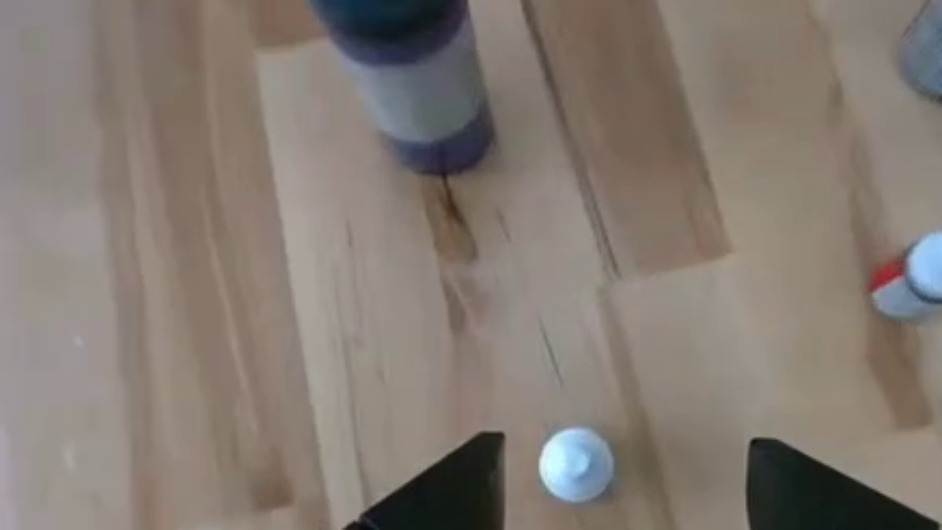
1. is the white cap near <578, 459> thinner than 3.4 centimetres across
Yes
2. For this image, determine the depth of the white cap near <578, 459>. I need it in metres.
0.161 metres
